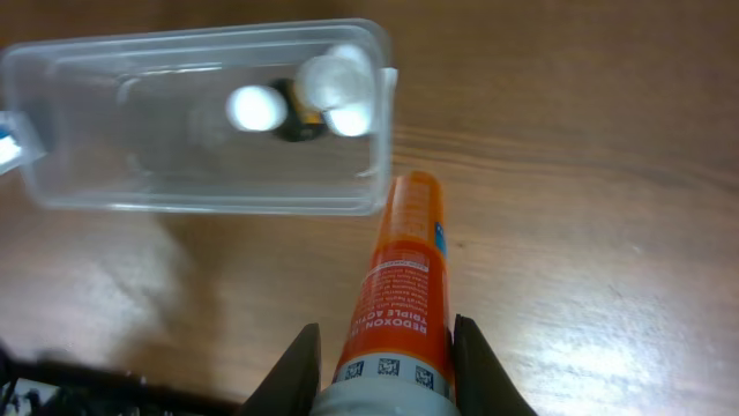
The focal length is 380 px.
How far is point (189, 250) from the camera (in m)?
0.427
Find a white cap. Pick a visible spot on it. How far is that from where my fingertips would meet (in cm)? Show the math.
Where the fingertips would meet: at (365, 344), depth ≈ 9.5 cm
White cap: at (255, 104), depth ≈ 25.2 cm
Forward = object depth − fingertip depth = 25.2 − 9.5 = 15.7 cm
Right of the fingertips ≈ -7.4 cm
Down from the fingertips ≈ -10.4 cm
Total distance = √(forward² + right² + down²) = √(15.7² + (-7.4)² + (-10.4)²) = 20.2 cm
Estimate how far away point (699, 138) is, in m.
0.306
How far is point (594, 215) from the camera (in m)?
0.335
